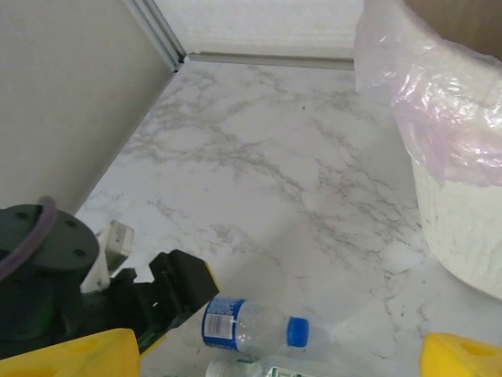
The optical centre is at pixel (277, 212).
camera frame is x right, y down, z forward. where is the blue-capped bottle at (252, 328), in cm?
[-2.7, 12.5, 38.7]
